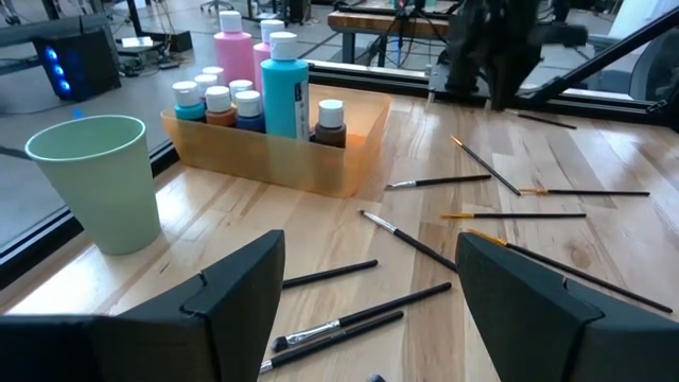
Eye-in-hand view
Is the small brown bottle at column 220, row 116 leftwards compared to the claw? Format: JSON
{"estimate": true}
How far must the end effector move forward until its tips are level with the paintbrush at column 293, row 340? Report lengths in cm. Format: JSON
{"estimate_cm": 10}
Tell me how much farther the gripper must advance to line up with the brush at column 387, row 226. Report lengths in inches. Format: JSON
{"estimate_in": 9}
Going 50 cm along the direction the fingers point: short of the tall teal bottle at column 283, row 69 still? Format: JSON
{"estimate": false}
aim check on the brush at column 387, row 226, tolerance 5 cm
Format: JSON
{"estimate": false}
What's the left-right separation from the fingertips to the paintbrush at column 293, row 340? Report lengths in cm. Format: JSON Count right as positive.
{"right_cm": -4}
